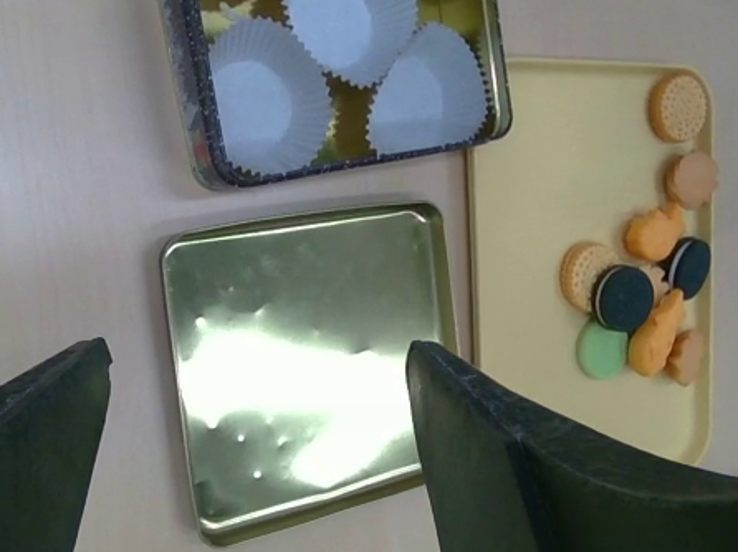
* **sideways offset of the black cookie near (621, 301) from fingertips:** right 234 millimeters
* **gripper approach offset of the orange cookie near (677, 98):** 309 millimeters
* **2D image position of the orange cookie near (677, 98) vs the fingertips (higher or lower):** higher
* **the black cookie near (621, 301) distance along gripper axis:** 180 millimeters
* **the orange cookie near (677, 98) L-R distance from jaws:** right 290 millimeters
